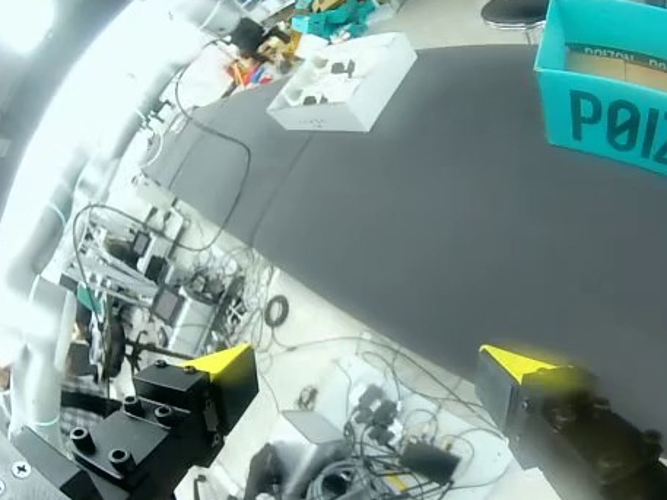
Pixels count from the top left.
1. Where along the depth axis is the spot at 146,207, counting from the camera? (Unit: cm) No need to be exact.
403 centimetres
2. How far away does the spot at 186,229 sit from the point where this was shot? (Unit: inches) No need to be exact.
127 inches
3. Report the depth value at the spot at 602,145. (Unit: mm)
308 millimetres
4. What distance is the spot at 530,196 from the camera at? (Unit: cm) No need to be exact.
40 centimetres
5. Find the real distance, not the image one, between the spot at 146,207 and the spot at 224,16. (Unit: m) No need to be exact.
4.31 metres
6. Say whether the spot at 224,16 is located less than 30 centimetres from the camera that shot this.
no
